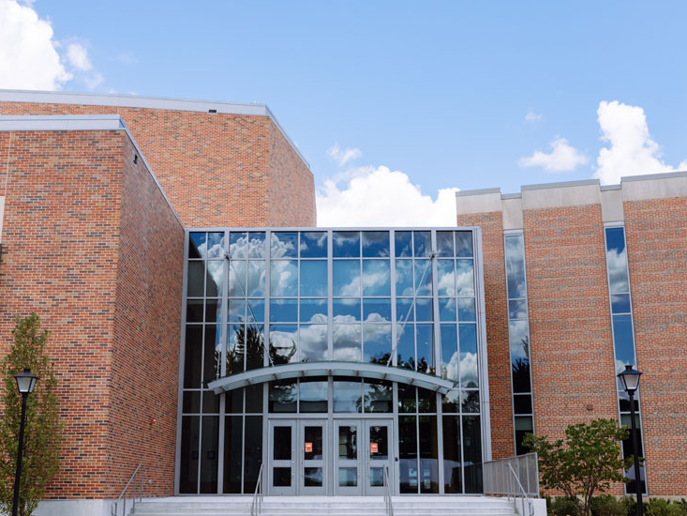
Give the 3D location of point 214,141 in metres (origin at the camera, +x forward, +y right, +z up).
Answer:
(28.49, -4.77, 4.30)

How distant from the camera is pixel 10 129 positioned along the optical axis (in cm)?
1728

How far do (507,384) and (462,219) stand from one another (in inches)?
244

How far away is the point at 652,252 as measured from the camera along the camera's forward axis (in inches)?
1076

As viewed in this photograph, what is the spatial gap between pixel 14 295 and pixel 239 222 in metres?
12.0

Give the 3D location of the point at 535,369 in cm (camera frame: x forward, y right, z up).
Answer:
(2715, 669, -387)

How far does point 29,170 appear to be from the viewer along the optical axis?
56.1 ft

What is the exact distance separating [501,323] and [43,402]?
665 inches

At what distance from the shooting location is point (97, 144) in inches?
679

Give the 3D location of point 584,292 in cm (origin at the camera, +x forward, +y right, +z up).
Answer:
(2744, 845, -120)

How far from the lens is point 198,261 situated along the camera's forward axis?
23.8 metres

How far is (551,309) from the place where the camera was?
90.2 ft

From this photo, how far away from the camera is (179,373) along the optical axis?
22544 mm

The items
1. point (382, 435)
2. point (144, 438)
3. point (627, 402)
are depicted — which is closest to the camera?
point (144, 438)

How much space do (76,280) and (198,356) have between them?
22.7ft

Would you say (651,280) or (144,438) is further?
(651,280)

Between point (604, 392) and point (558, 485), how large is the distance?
6087 millimetres

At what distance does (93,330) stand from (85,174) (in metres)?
3.52

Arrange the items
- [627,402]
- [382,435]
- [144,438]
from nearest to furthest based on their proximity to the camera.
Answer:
[144,438]
[382,435]
[627,402]

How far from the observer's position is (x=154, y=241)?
19.9m

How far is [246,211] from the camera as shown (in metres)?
27.9

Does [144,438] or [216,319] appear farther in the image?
[216,319]

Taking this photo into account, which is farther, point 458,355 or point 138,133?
point 138,133
